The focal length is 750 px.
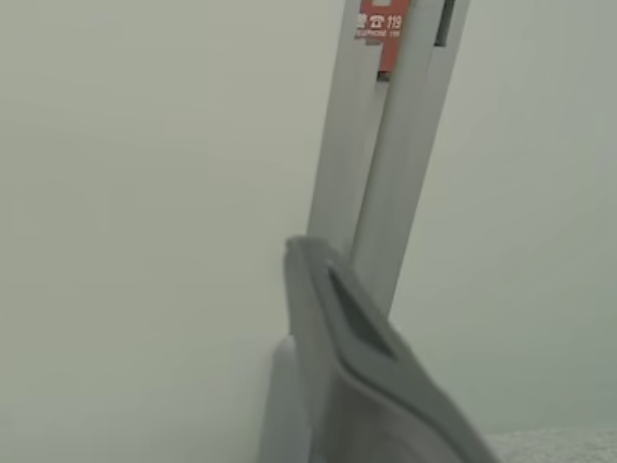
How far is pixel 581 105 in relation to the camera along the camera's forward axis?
58.7 cm

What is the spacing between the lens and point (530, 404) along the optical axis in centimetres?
69.9

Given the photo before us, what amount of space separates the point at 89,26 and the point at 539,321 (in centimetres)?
42.5

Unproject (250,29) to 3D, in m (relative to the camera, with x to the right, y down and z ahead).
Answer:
(-0.038, -0.134, 0.497)

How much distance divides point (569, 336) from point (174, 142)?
0.366 meters

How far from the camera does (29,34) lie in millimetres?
453

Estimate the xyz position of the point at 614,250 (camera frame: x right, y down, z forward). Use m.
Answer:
(0.227, 0.013, 0.649)

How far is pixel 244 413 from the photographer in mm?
623

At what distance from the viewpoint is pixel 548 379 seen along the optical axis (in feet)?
2.267

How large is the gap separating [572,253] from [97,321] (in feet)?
1.208

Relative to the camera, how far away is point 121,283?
54.5cm

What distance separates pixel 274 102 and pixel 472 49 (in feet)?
0.458

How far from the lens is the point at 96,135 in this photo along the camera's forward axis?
493 millimetres

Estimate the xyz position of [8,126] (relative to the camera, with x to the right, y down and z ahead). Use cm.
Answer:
(-20.0, -7.1, 47.2)

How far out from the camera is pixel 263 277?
0.576 m

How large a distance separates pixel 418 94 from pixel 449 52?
35 millimetres

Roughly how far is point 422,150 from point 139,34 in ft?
0.730

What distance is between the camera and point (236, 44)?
498mm
